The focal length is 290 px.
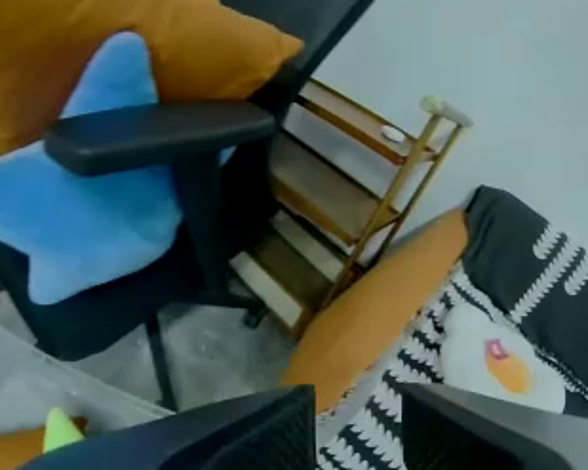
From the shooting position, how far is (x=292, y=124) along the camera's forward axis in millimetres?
1070

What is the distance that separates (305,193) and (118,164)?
0.56 metres

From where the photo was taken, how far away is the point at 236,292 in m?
0.99

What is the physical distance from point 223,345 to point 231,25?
0.79 metres

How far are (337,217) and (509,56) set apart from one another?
0.62 meters

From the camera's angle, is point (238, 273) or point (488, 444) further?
point (238, 273)

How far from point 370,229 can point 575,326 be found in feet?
2.06

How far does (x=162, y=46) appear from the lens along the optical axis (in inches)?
10.09

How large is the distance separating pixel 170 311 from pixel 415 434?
902mm

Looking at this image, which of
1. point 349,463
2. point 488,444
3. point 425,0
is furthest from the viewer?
point 425,0

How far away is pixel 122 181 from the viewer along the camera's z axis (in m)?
0.28

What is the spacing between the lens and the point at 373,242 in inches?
35.84

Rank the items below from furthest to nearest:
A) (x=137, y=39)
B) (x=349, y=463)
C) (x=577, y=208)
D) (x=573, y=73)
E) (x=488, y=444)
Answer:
(x=577, y=208) > (x=573, y=73) > (x=349, y=463) > (x=137, y=39) > (x=488, y=444)

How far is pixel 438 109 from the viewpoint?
0.40 metres

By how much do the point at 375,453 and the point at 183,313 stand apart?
687 millimetres

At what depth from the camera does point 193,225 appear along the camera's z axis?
1.230 feet

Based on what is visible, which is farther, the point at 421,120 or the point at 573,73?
the point at 421,120

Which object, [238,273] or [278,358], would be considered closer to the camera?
[278,358]

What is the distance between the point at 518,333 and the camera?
2.019 ft

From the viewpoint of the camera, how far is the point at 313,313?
797 mm

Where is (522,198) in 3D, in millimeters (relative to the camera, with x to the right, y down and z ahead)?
(606, -106, 621)

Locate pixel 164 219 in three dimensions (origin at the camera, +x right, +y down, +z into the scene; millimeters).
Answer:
(-158, -19, 350)

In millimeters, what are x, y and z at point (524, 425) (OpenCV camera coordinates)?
(52, 46, 46)
